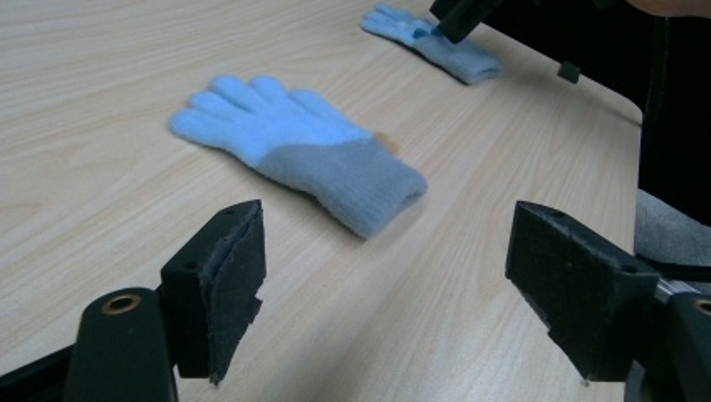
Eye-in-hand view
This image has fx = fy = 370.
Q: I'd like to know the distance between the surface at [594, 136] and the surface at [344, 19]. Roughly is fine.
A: ~0.24 m
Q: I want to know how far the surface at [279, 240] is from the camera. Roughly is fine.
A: ~0.16 m
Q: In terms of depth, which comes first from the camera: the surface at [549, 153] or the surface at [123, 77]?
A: The surface at [123, 77]
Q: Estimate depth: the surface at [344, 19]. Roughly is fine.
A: ~0.34 m
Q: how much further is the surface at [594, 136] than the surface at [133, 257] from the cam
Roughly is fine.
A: ~0.17 m
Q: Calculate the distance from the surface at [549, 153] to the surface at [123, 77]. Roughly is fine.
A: ~0.29 m
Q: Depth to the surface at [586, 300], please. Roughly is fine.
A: ~0.07 m
